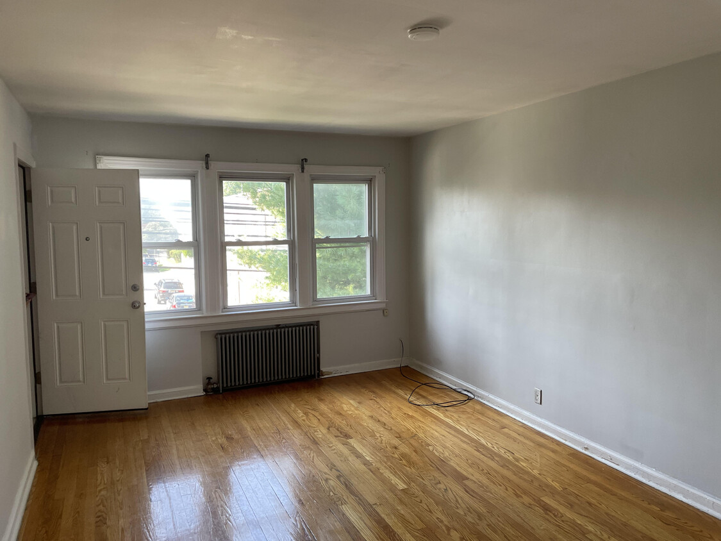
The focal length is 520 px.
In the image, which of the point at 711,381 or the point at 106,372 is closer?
the point at 711,381

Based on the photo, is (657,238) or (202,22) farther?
(657,238)

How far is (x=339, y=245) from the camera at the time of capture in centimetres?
530

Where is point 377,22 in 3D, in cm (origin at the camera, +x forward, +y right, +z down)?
(211, 7, -100)

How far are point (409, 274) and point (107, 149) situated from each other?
10.1 feet

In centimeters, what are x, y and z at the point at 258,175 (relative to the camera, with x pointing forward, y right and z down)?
(491, -96, -90)

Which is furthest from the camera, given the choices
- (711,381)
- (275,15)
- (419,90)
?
(419,90)

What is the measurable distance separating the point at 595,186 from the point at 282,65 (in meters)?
2.08

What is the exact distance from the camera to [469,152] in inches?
177

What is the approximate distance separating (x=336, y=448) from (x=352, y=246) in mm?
2313

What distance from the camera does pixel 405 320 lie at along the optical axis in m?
5.60

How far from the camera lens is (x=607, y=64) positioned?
2781 mm

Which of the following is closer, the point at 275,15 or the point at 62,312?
the point at 275,15

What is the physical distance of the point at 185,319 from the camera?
4.61 metres

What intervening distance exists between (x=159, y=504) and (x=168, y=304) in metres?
2.11

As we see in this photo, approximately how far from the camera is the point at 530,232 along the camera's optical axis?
3.89 meters

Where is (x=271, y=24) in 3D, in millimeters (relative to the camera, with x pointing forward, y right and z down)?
(2107, -360, -996)

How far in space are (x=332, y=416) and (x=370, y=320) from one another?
143 centimetres

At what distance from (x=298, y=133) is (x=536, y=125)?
7.29 feet

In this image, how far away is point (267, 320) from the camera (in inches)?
195

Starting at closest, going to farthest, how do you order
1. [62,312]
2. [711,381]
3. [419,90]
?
[711,381], [419,90], [62,312]

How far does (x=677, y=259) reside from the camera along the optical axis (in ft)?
9.44

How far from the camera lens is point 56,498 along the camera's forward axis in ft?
9.61
